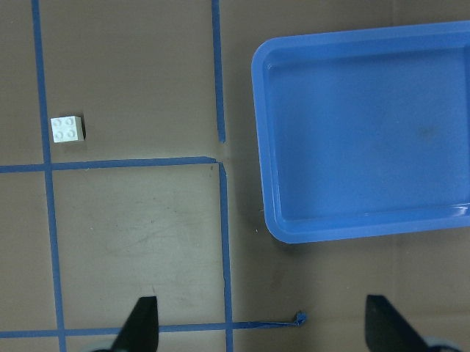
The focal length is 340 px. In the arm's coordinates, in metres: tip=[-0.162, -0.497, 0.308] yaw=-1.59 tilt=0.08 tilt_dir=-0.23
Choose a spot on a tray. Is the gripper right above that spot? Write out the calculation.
Tray: pixel (361, 110)
Spot straight below the gripper: (244, 210)
Offset right in the picture ≈ 0.163 m
Offset up in the picture ≈ 0.135 m
Picture right, in the arm's axes = (cos(yaw), sin(yaw)) = (cos(-1.59), sin(-1.59)) = (-0.019, -1.000)
Picture up, in the arm's axes = (-sin(yaw), cos(yaw)) = (1.000, -0.019)
Move = offset right · picture right + offset up · picture up = 0.163 · (-0.019, -1.000) + 0.135 · (1.000, -0.019) = (0.132, -0.166) m
Target = tip + move = (-0.162, -0.497) + (0.132, -0.166) = (-0.030, -0.663) m
Distance to move = √(0.132² + (-0.166)²) = 0.212 m
Lined up (within 0.02 m)? 0.212 ≥ 0.02, so no
